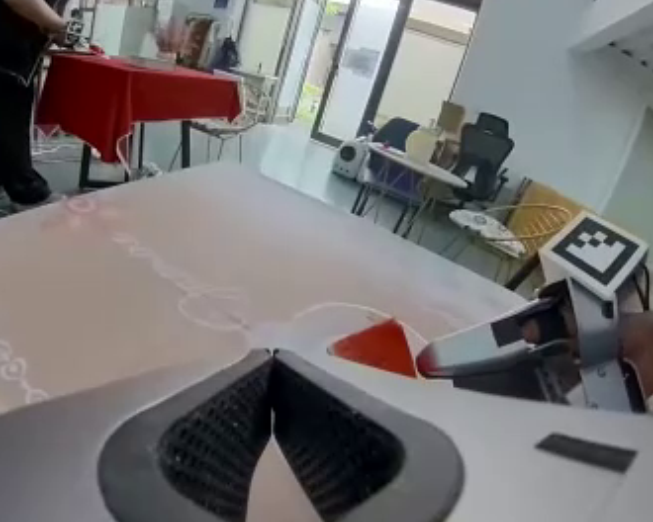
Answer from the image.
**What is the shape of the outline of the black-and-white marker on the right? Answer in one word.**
Square

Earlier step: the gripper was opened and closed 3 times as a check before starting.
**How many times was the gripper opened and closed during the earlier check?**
The gripper was opened and closed 3 times.

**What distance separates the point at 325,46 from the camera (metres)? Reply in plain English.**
I'd estimate 3.77 meters.

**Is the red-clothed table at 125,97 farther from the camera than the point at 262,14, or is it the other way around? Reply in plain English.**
The point at 262,14, it's more distant.

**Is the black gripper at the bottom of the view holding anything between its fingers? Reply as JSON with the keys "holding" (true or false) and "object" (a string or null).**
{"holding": false, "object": null}

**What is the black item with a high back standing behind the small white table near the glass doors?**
An office chair

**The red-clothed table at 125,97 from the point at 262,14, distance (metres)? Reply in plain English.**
Straight line: 4.31 meters.

